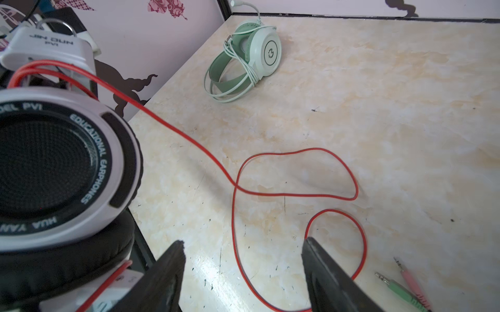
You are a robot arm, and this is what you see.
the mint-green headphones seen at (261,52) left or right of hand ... right
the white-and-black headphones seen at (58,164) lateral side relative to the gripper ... left
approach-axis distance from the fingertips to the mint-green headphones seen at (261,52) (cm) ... 39.0
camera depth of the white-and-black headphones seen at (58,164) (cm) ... 9.9
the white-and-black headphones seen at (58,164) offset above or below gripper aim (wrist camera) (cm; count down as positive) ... -3.5
